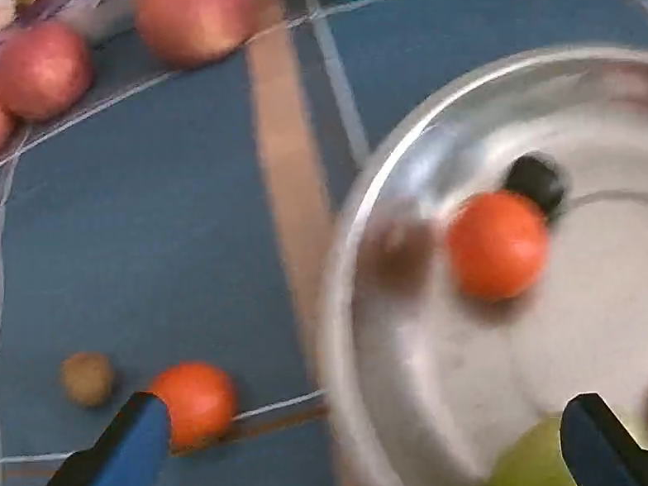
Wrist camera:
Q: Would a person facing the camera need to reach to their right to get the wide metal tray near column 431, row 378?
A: No
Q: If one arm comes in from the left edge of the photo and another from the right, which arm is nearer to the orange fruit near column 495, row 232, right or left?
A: Right
